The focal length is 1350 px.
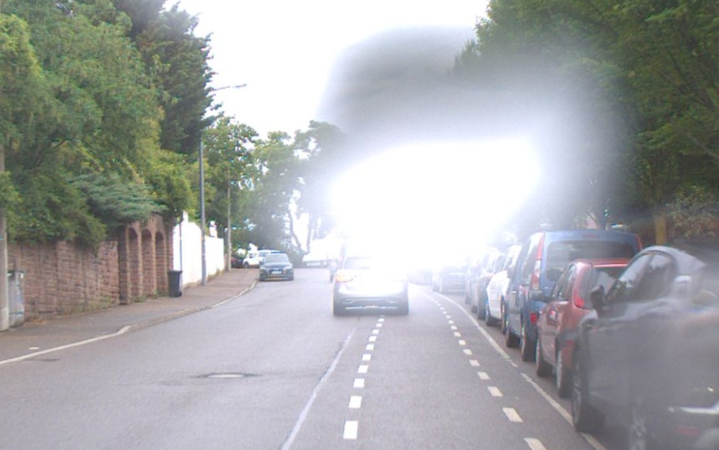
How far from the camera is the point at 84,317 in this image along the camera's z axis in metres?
32.0

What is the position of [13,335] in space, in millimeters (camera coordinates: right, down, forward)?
(-6727, 2047, 25979)

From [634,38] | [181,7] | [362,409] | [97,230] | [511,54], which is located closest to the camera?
[362,409]

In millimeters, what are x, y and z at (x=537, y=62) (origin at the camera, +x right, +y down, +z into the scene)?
(3016, -2631, 23155)

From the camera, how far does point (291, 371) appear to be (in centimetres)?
1680

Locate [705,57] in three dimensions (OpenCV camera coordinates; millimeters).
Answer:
(3981, -1840, 15837)

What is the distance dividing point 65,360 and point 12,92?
974cm

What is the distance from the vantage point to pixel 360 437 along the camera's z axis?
427 inches

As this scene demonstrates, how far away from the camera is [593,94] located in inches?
898

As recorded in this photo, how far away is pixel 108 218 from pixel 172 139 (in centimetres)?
1827

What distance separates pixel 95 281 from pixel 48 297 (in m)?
5.10

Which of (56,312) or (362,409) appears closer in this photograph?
(362,409)

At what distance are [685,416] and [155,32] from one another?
163 feet

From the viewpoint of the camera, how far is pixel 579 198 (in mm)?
34255

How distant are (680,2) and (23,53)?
51.4 ft

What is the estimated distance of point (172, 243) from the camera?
50.5 metres

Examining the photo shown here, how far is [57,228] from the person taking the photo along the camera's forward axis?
30215mm

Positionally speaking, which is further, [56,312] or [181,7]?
[181,7]

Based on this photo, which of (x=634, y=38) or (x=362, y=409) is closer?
(x=362, y=409)

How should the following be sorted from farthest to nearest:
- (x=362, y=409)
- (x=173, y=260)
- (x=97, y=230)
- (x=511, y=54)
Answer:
(x=173, y=260) > (x=97, y=230) > (x=511, y=54) > (x=362, y=409)

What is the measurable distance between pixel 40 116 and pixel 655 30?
51.8 feet

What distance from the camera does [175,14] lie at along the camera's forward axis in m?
61.9

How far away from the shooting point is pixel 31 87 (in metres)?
27.4
